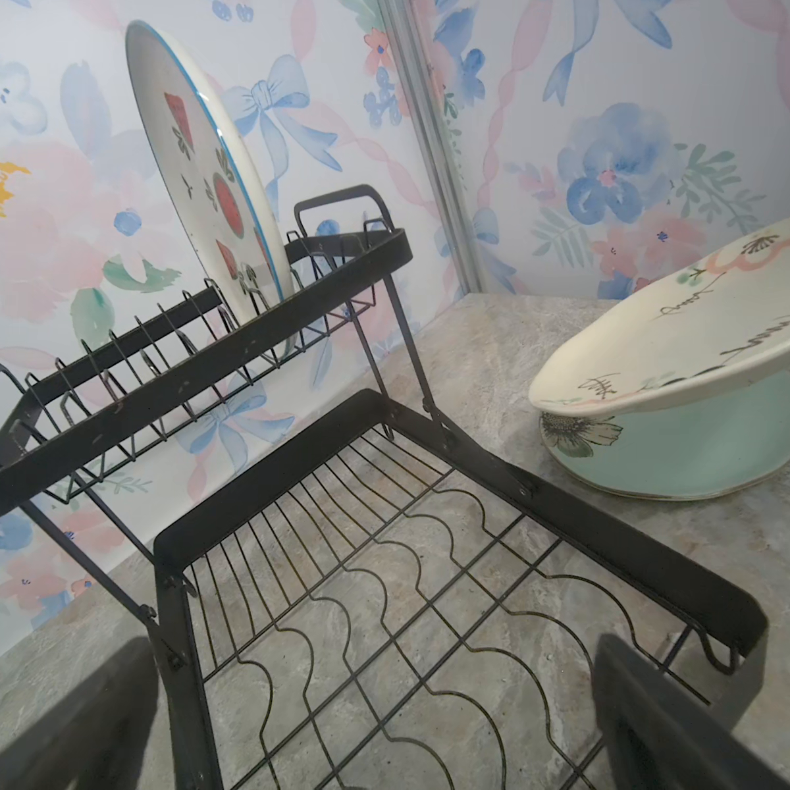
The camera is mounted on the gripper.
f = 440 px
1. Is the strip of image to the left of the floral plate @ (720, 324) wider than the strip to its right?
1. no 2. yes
2.
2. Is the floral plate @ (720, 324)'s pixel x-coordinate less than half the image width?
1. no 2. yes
1.
